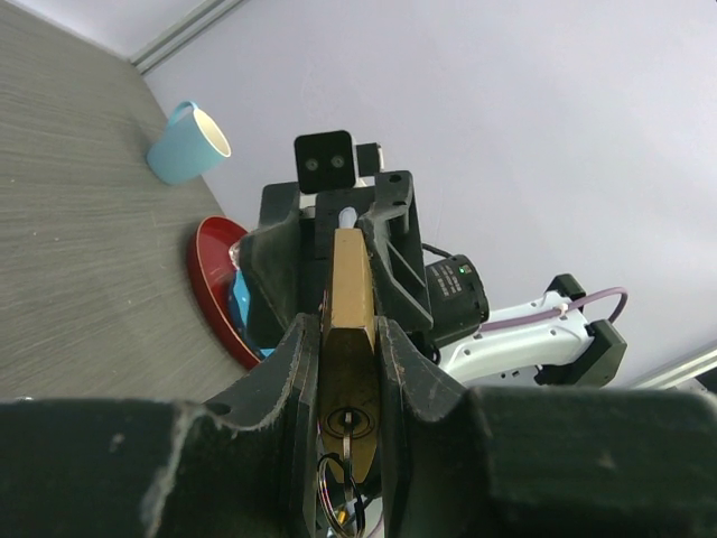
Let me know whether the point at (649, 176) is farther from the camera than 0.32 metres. yes
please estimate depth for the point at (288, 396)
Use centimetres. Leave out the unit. 8.2
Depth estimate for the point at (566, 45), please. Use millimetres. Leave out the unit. 756
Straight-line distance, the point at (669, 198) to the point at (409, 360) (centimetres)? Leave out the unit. 87.4
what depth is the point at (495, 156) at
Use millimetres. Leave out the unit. 797
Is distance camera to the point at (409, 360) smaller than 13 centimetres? yes
